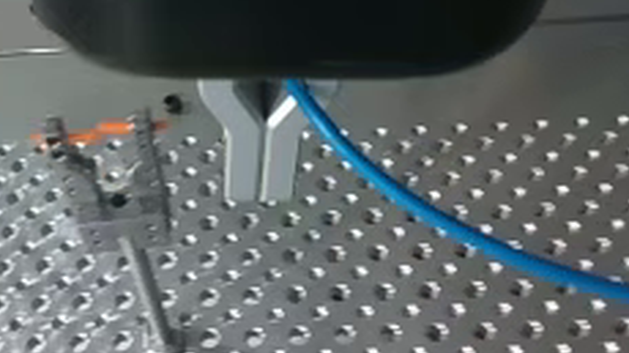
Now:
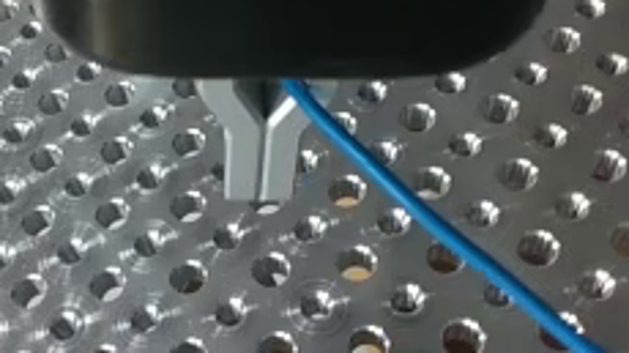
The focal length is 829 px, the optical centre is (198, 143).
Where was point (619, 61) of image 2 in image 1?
out of view
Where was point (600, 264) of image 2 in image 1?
out of view
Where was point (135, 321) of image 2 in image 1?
out of view
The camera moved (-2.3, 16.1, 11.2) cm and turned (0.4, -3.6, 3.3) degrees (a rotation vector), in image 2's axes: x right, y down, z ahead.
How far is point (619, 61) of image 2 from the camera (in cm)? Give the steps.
Match in image 1: out of view, so can't triangulate
Depth by eye ~ 21.5 cm
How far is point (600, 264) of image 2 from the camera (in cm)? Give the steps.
Match in image 1: out of view, so can't triangulate
Depth by eye ~ 18.5 cm
